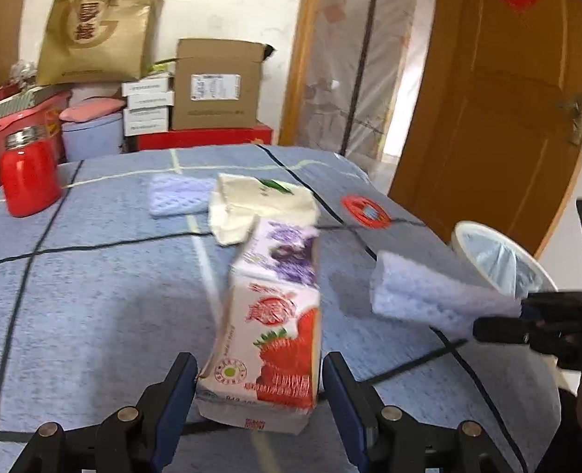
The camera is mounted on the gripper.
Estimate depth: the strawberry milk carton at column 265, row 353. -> about 0.118 metres
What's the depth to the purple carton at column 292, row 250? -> about 0.189 metres
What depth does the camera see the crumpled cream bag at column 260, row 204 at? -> about 0.254 metres
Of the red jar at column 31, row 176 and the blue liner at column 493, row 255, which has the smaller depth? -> the red jar
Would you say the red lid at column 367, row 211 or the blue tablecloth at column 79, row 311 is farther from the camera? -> the red lid
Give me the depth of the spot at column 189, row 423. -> about 0.110 metres
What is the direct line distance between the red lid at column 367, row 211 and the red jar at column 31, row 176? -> about 0.363 metres
